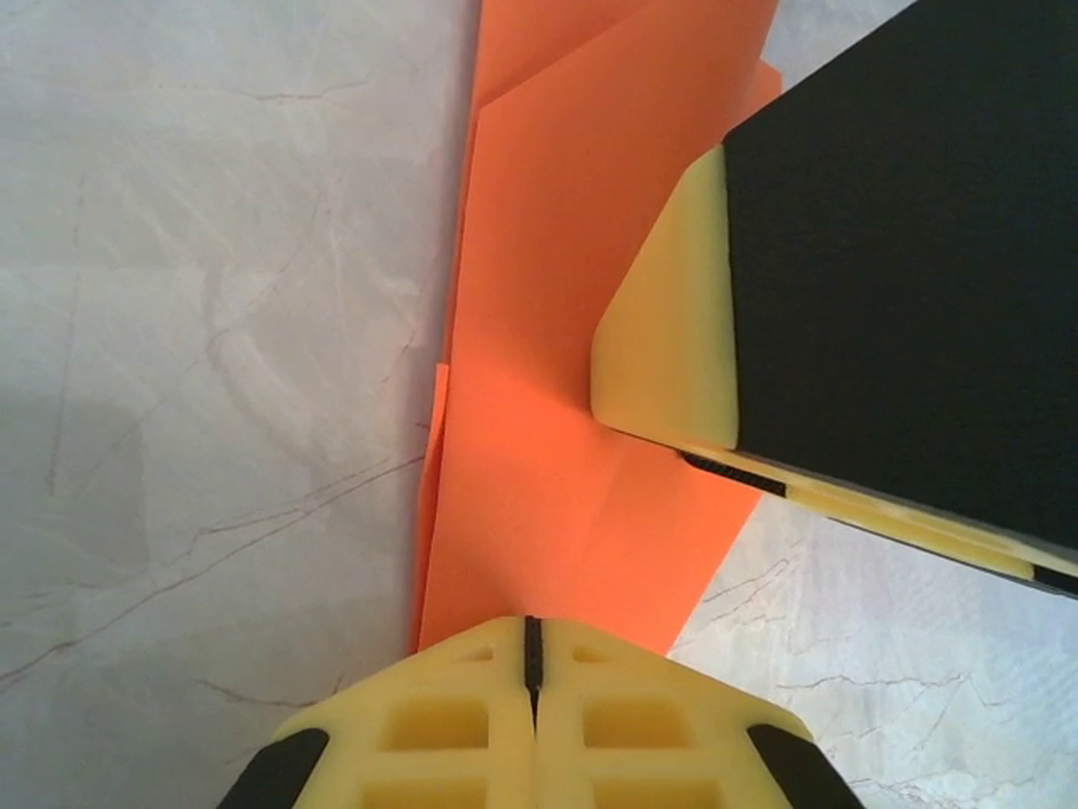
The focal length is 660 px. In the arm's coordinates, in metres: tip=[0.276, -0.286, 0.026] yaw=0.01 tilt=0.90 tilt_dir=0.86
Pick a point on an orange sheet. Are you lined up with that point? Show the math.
Orange sheet: at (556, 514)
Where the gripper would land if lowered straight down: (493, 647)
Gap right in the picture ≈ 0.011 m
Gap up in the picture ≈ 0.020 m
Picture right, in the arm's axes = (cos(yaw), sin(yaw)) = (cos(0.01), sin(0.01)) = (1.000, 0.010)
Picture up, in the arm's axes = (-sin(yaw), cos(yaw)) = (-0.010, 1.000)
Move = gap right × picture right + gap up × picture up = 0.011 × (1.000, 0.010) + 0.020 × (-0.010, 1.000) = (0.011, 0.020) m
New position = tip + move = (0.276, -0.286) + (0.011, 0.020) = (0.287, -0.266) m
Distance to move = √(0.011² + 0.020²) = 0.023 m
Lined up (within 0.02 m)? 0.023 ≥ 0.02, so no
